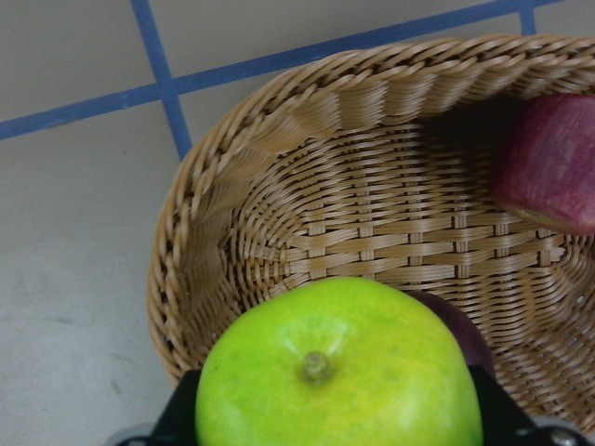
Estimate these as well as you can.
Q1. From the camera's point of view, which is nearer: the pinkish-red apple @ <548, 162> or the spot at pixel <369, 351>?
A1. The spot at pixel <369, 351>

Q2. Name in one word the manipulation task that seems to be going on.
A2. Grasping

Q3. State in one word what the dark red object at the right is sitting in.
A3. Basket

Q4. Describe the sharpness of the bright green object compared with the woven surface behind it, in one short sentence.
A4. The bright green object looks smooth and slightly soft, while the woven surface shows clearer detail.

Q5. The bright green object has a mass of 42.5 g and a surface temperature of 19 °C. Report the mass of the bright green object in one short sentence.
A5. The bright green object has a mass of 42.5 g.

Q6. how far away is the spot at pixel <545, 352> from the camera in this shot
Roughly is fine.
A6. 12 inches

